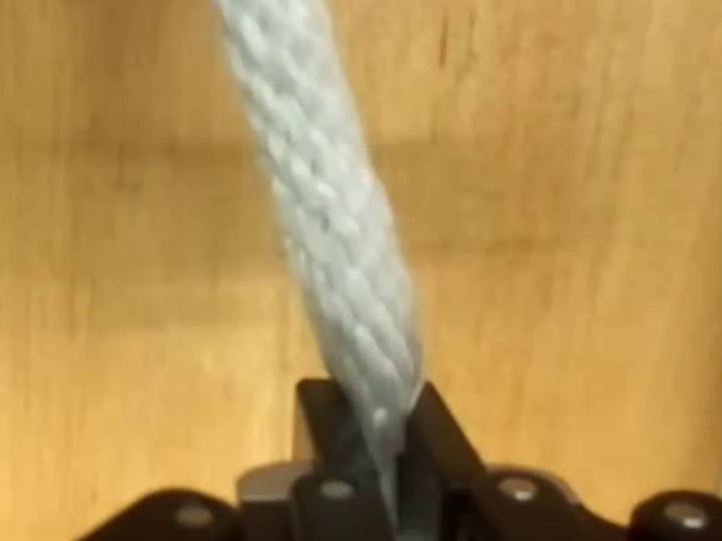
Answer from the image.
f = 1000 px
The camera's distance to the point at x=280, y=344 comes out to 26.6cm.
Looking at the point at x=518, y=349 and the point at x=422, y=32, the one further back is the point at x=518, y=349.
In this image, the depth of the point at x=580, y=449 is roughly 30.4cm.
The scene depth at the point at x=534, y=486 is 13.3cm.
The camera sees the point at x=500, y=291 at a depth of 27.4cm.
